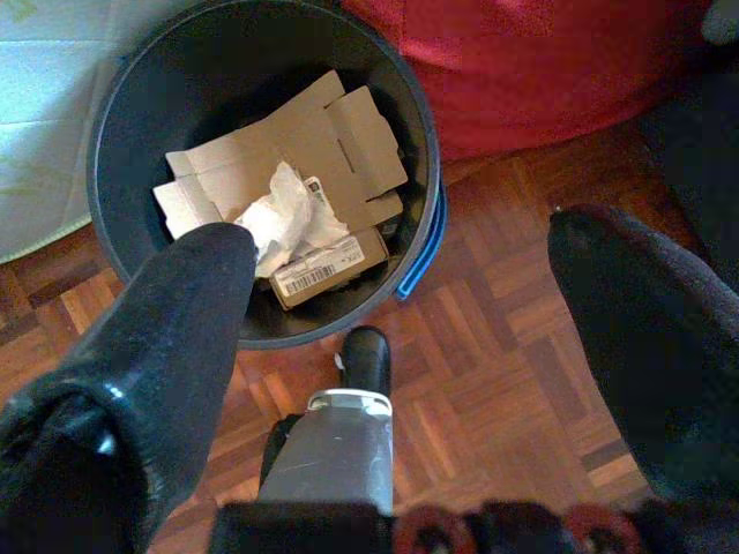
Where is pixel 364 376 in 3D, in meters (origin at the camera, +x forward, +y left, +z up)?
(0.583, 0.009, -0.134)

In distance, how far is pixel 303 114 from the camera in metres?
0.476

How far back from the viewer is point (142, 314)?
6.2 cm

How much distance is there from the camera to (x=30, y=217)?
0.586 meters

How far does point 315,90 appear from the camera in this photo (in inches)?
18.05

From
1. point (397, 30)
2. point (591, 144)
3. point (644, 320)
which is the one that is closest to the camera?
point (644, 320)

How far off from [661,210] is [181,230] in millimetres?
604

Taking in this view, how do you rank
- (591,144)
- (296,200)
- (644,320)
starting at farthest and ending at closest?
(591,144)
(296,200)
(644,320)

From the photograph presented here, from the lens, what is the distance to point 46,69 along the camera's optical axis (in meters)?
0.374

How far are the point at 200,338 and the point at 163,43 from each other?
1.298ft

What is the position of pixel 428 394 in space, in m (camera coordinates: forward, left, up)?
(0.638, -0.079, -0.171)

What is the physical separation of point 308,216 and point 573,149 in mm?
381

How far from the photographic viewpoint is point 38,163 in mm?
485

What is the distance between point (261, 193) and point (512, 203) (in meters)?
0.335

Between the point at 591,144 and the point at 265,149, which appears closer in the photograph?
the point at 265,149

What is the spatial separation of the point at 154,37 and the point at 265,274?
0.232 m

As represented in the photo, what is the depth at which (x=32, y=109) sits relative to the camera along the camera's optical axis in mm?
404

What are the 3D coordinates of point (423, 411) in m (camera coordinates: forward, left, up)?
(0.639, -0.072, -0.195)

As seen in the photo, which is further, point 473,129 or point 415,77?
point 473,129

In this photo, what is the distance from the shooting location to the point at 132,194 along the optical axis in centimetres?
42.7

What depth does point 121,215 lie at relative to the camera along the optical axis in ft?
1.346

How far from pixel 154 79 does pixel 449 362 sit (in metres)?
0.480

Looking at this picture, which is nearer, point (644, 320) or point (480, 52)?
point (644, 320)
